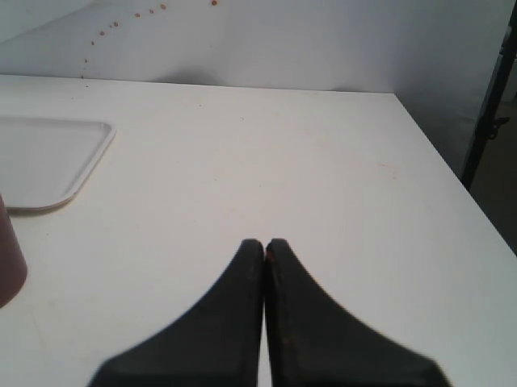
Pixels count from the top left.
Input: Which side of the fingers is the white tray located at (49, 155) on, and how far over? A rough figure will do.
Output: It comes to 25 cm left.
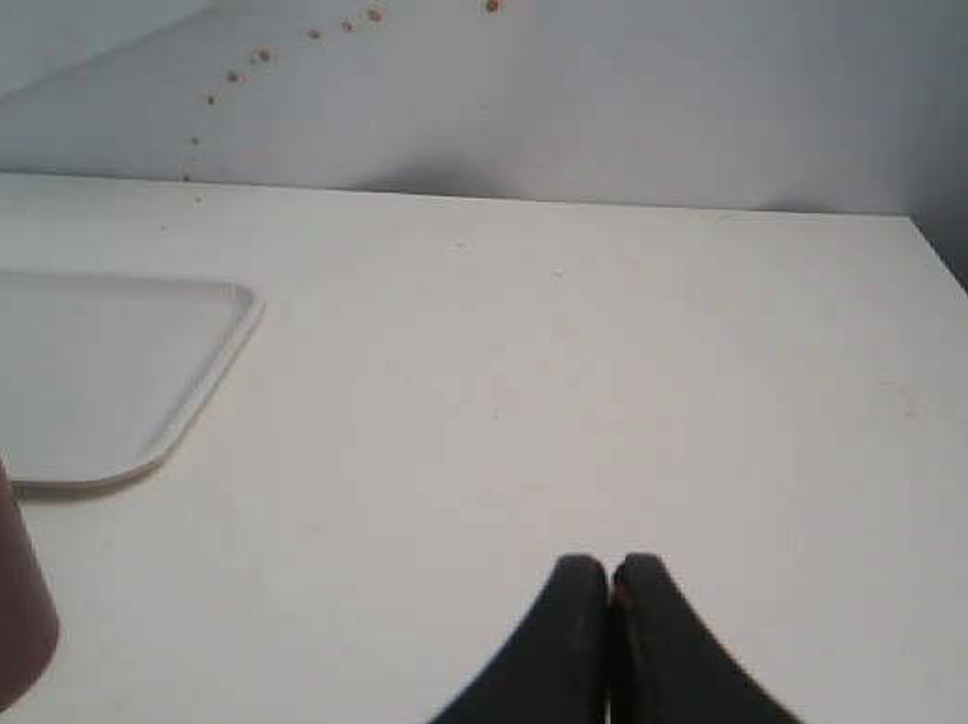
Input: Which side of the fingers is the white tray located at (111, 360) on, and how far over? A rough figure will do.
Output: It comes to 25 cm left.
